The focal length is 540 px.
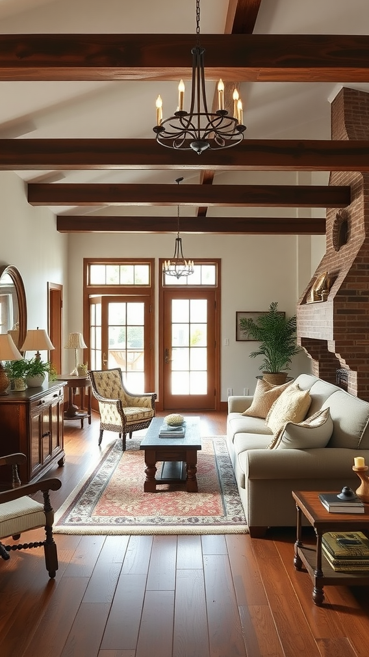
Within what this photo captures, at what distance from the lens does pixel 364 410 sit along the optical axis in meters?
3.91

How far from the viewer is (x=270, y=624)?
270 centimetres

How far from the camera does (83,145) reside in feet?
15.0

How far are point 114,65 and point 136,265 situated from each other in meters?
6.24

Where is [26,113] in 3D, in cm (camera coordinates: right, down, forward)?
(-138, -189, 474)

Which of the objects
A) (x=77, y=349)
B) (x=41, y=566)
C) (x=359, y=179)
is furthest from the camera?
(x=77, y=349)

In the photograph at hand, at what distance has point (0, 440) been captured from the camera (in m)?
4.68

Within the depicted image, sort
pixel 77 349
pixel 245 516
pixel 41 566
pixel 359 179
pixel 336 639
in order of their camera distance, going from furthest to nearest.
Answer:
pixel 77 349
pixel 359 179
pixel 245 516
pixel 41 566
pixel 336 639

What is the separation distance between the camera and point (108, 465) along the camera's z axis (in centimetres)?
571

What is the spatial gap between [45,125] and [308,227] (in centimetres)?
414

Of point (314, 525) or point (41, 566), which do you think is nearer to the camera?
point (314, 525)

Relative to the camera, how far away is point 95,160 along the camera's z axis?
4.57m

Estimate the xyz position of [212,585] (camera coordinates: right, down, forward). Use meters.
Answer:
(0.16, 1.47, 3.11)

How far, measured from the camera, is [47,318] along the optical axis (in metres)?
7.46

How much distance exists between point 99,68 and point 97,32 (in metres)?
1.28

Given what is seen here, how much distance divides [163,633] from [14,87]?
394 cm

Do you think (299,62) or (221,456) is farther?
(221,456)

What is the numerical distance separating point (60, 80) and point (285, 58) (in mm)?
1300

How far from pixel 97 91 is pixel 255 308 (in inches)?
204

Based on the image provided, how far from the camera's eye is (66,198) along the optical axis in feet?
19.9

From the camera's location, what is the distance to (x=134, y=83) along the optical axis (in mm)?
4678

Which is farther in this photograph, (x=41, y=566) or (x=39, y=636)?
(x=41, y=566)

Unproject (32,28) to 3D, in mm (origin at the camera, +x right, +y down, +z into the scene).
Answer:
(-1043, -2056, 3710)
